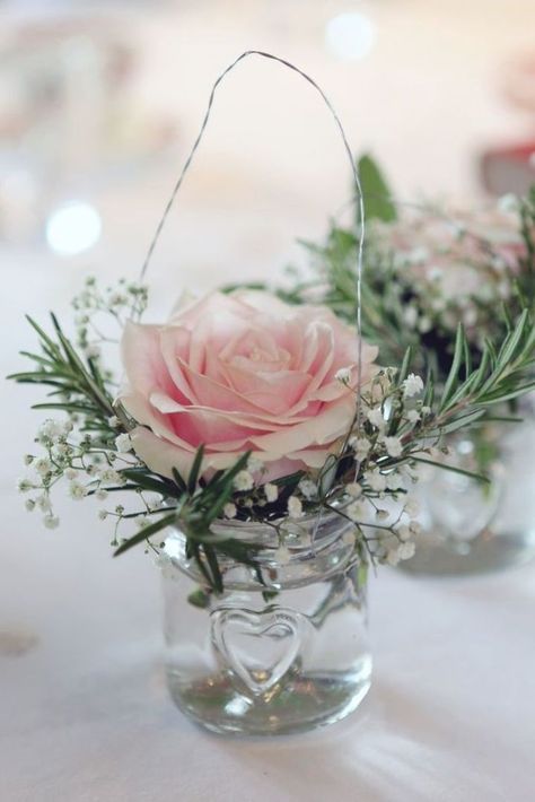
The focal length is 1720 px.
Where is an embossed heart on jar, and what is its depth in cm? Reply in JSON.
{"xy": [257, 644], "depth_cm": 54.2}
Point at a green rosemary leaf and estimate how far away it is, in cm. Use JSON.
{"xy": [454, 366], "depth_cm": 53.6}
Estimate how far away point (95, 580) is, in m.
0.640
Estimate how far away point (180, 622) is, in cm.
55.6
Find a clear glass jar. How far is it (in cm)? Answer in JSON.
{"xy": [270, 631], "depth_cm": 54.1}
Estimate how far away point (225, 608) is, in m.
0.537
